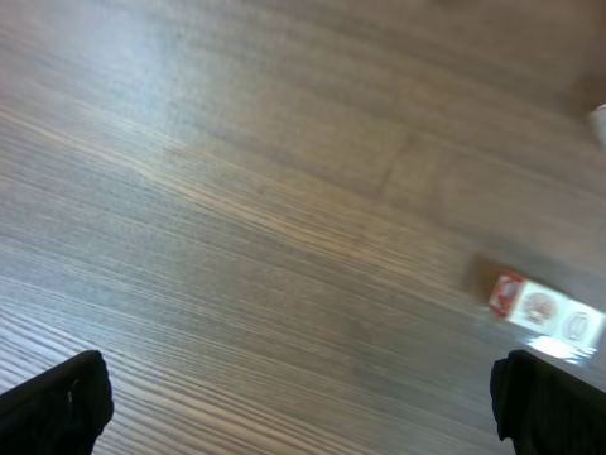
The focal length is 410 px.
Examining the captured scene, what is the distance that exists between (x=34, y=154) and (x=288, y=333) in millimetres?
213

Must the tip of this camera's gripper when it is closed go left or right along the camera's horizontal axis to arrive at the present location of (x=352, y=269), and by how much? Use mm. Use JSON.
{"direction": "right", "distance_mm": 35}

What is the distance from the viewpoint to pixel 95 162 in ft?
0.915

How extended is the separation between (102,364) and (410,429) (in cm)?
26.8

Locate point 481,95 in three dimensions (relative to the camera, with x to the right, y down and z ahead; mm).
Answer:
(119, -88, 271)

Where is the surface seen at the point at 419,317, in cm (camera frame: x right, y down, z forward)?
(8.3, 6.4, 29.1)

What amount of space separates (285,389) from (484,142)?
0.223 meters

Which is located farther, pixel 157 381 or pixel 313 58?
pixel 157 381

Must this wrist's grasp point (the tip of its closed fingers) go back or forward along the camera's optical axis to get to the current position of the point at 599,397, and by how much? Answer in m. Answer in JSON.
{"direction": "back", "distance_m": 0.027}

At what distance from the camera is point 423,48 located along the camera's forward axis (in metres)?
0.268

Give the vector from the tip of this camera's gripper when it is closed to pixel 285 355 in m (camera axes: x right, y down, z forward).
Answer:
(-0.012, 0.058, 0.200)

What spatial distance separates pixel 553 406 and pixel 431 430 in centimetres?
25.8

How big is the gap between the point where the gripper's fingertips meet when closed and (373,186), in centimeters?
20.0

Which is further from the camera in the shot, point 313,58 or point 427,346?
point 427,346

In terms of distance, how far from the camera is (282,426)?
302 mm

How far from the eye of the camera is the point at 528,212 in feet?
0.921

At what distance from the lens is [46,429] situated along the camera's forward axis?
0.246 feet

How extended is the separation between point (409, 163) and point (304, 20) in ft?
0.382

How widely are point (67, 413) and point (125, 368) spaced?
24.0cm

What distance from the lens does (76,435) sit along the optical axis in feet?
0.276

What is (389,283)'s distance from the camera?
288mm

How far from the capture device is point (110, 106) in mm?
275

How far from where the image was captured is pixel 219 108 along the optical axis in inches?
10.79

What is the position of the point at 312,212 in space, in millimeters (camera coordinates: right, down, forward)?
(6, -10, 282)

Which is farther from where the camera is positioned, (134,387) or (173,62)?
(134,387)
